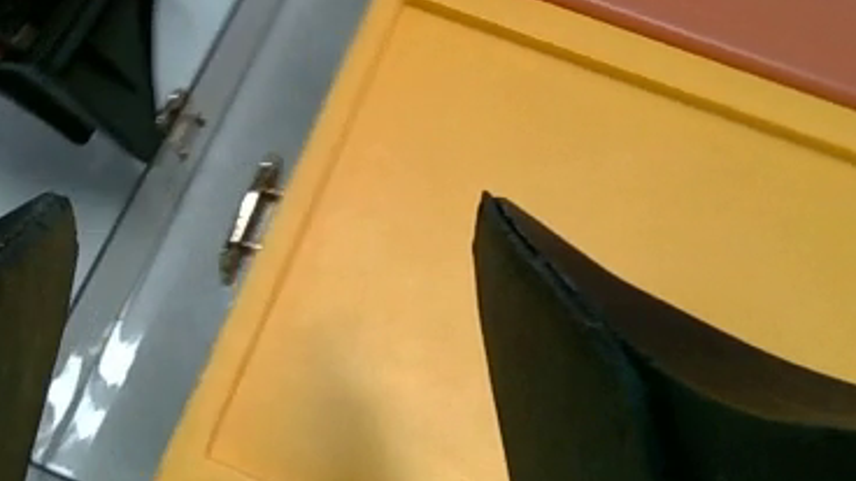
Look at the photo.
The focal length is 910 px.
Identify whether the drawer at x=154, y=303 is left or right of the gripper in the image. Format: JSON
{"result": "left"}
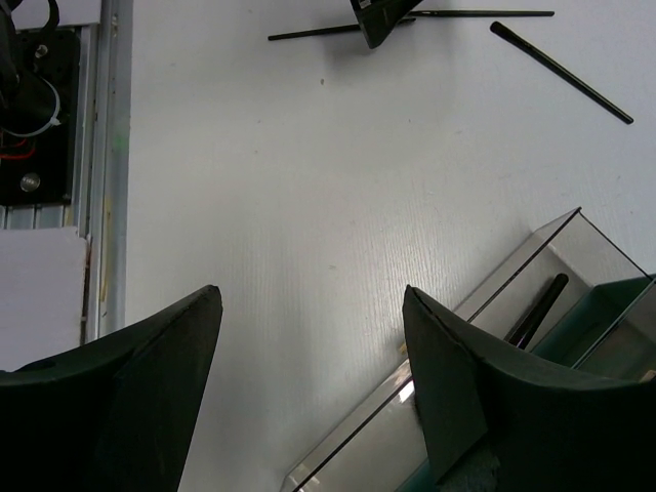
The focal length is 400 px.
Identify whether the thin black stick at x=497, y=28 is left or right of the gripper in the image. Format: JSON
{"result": "right"}
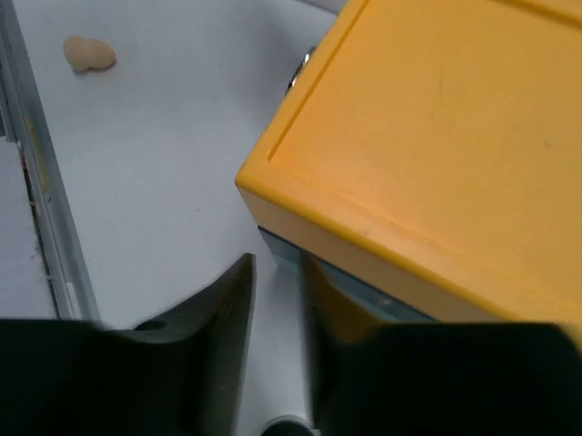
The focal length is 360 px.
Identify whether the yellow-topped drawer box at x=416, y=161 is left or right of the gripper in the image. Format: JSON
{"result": "right"}
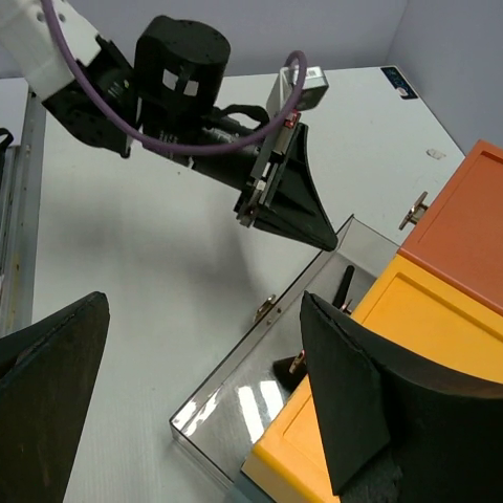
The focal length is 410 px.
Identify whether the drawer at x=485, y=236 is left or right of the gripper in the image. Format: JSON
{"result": "right"}
